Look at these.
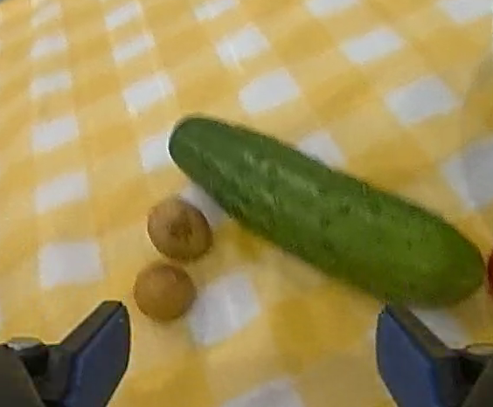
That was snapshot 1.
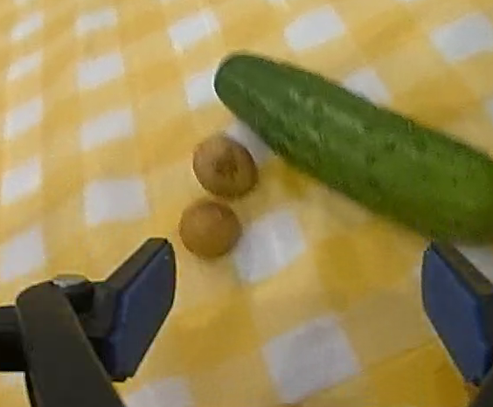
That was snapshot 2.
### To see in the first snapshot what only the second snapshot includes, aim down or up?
down

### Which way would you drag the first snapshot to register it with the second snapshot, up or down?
up

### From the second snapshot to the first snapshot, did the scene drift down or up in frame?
down

